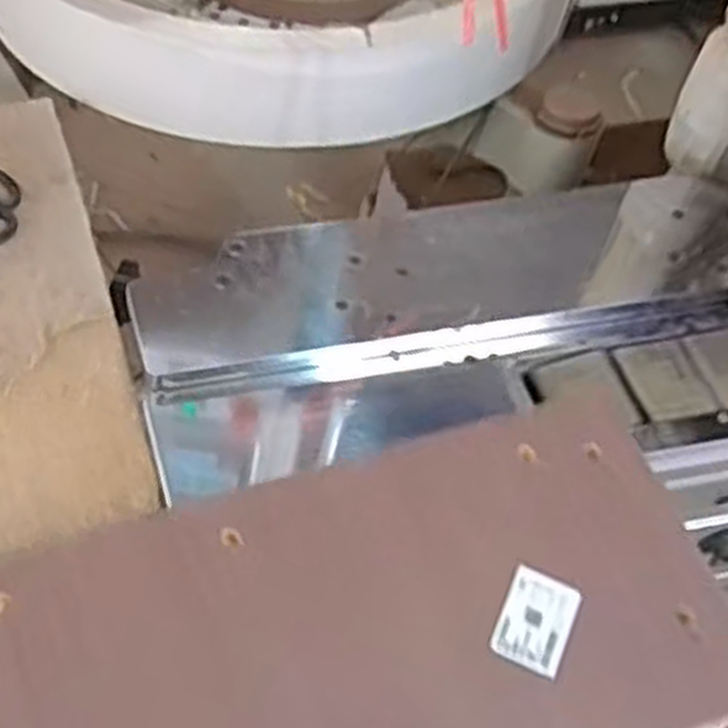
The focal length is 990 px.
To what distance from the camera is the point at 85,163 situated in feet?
7.69

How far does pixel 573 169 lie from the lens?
3.683ft

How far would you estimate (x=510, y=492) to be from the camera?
0.67 metres

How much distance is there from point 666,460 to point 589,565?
26.2cm

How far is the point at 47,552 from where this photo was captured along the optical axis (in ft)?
1.90

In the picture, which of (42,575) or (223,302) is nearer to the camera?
(42,575)

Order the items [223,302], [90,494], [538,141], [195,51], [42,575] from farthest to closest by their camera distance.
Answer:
[538,141] > [195,51] > [223,302] > [90,494] > [42,575]

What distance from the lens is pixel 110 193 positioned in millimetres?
2343

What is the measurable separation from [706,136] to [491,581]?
522 mm

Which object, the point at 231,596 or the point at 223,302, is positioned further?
the point at 223,302

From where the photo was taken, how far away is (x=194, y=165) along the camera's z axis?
7.545 feet

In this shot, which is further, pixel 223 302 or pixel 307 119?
pixel 307 119

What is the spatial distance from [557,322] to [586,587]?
11.63 inches

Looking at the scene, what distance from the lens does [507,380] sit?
0.85 metres

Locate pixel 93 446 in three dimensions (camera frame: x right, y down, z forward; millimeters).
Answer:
(-207, 63, 733)

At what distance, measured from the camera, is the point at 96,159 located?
2.36 metres

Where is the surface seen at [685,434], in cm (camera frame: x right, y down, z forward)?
(26.7, 6.5, 89.1)

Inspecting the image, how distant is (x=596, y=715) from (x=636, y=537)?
0.387ft

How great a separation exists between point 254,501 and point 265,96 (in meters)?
0.47

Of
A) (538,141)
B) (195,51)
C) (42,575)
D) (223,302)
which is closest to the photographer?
(42,575)

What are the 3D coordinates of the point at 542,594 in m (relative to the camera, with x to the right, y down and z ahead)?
(0.110, 0.146, 0.631)

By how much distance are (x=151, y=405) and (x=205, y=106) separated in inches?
13.35

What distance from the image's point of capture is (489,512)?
0.66 meters
